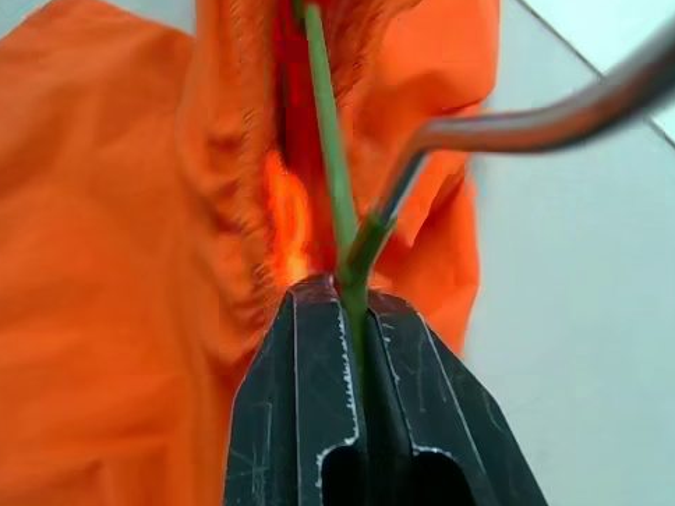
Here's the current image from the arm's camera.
Input: Q: distance between the surface at x=435, y=428 and the surface at x=20, y=148?
Output: 22 cm.
Input: distance camera the surface at x=435, y=428
Output: 6 cm.
Input: Along the viewing direction, how far away is the surface at x=427, y=364?
Output: 7 cm.
Input: is the surface at x=412, y=416 closer than 3 cm to the camera
Output: No.
Input: Depth estimate for the surface at x=20, y=148, please.
Output: 22 cm.
Input: With the surface at x=299, y=324 as zero, what's the depth of the surface at x=247, y=2?
Output: 6 cm.
Input: So is the surface at x=318, y=371 further from the camera than 20 cm, would you say?
Output: No.
